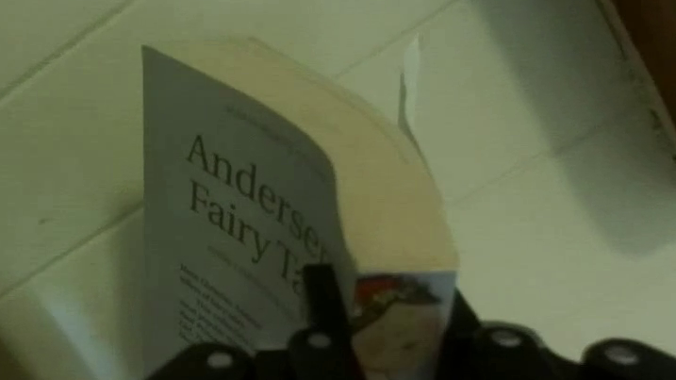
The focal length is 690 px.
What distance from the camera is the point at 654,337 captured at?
14.51 inches

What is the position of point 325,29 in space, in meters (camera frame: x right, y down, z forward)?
(-0.007, -0.076, 0.334)

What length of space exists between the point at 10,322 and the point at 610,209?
1.049ft

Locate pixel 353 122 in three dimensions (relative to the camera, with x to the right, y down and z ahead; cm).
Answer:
(0.3, -1.7, 18.1)

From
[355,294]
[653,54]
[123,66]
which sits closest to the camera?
[355,294]

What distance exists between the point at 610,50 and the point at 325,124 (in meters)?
0.203

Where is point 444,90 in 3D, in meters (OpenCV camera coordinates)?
(0.049, -0.047, 0.337)

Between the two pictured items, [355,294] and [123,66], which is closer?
[355,294]

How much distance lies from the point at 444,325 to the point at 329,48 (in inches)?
8.52

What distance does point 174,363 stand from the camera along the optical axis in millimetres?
116

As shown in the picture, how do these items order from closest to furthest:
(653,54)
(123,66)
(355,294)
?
1. (355,294)
2. (653,54)
3. (123,66)

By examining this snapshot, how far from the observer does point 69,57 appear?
336 mm

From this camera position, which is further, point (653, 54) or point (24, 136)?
point (24, 136)

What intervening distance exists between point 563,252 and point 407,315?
0.236 metres

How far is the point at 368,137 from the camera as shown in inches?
6.92

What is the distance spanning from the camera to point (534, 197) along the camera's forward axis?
35.0 centimetres

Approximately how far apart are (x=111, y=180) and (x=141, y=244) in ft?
0.124

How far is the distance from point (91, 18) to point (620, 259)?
0.286 meters

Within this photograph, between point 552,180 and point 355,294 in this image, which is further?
point 552,180

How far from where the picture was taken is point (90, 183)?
0.350 metres

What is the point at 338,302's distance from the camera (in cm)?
14.6

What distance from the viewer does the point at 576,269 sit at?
0.359 metres

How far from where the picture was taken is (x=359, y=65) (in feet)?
1.105
